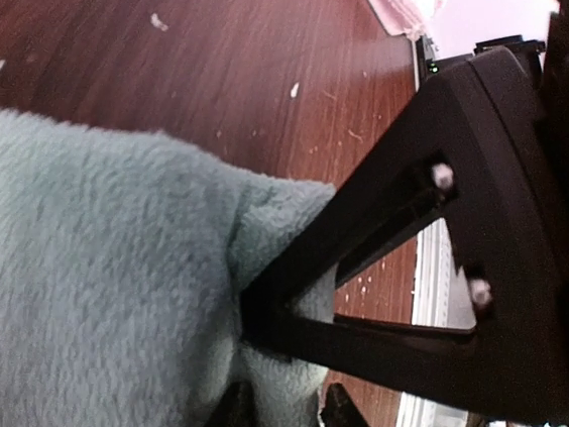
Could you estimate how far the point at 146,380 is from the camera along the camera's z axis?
63 mm

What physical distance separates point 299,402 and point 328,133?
0.395 feet

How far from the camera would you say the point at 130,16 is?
0.079 m

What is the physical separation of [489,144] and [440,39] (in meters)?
0.570

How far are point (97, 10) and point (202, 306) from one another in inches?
3.23

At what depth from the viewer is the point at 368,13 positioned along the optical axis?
24.2 cm

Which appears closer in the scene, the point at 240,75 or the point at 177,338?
the point at 177,338

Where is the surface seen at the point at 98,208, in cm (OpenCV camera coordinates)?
(-3.8, -0.1, 6.2)

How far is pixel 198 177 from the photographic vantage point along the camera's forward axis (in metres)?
0.080

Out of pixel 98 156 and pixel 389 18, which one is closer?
pixel 98 156

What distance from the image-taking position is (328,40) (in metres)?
0.173

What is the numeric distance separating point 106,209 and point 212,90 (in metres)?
0.057

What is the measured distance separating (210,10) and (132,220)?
82 mm

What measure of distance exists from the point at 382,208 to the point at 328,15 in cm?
16.1

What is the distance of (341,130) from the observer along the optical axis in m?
0.172

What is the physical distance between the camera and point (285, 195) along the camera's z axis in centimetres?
8.9

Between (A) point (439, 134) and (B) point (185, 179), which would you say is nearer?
(A) point (439, 134)

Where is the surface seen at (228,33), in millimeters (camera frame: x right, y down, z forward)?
(-20, -65, 110)

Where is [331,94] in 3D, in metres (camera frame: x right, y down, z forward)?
(0.024, -0.062, 0.167)

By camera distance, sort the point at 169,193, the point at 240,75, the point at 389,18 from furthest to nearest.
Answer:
the point at 389,18
the point at 240,75
the point at 169,193

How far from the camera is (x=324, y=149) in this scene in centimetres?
15.5

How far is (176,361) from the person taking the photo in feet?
0.226

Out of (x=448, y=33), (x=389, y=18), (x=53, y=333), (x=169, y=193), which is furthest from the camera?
(x=448, y=33)
